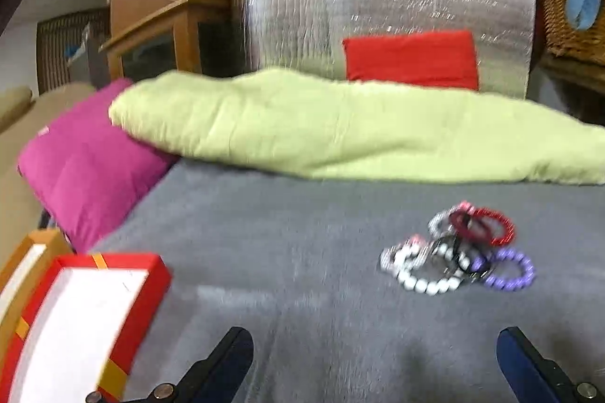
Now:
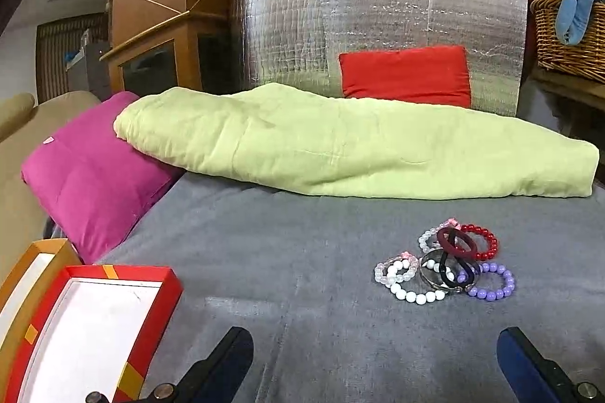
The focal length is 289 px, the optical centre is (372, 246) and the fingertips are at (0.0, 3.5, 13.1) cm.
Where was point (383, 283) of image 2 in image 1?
[390, 271]
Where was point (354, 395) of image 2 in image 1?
[356, 398]
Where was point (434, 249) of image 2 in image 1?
[445, 235]
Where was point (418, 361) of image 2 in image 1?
[429, 358]
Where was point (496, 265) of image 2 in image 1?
[514, 251]
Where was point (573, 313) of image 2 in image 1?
[592, 305]
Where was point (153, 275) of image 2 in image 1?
[141, 263]
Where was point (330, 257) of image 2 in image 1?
[332, 243]
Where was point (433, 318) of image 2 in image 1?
[446, 309]
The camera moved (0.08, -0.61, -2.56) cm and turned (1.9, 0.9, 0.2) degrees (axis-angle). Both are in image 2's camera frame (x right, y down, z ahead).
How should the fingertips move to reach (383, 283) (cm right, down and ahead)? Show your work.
Same point in image 1: (390, 271)
Lens distortion: small
With the camera's turn undone = (390, 271) rotated by (-1.9, -0.9, -0.2) degrees = (386, 281)
Disparity in x = 386 - 383 = 3 px, too small to triangulate
Estimated depth ~ 27.6 cm
Right of the camera = (x - centre x) * depth / focal length = (383 - 372) * 27.6 / 289 = 1.1 cm
Down from the camera = (y - centre y) * depth / focal length = (283 - 246) * 27.6 / 289 = 3.5 cm
Offset = (right, down, depth) - fingertips = (1.1, 3.5, 27.6) - (0.0, 3.5, 13.1) = (1.1, 0.0, 14.5) cm
Between the fingers? no
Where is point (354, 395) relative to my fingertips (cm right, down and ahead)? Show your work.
Same point in image 1: (356, 398)
Lens distortion: too large to triangulate
Estimated depth ~ 19.0 cm
Right of the camera ~ -1.4 cm
Down from the camera ~ 10.8 cm
Offset = (right, down, depth) - fingertips = (-1.4, 10.8, 19.0) - (0.0, 3.5, 13.1) = (-1.4, 7.3, 5.9) cm
Between the fingers? no
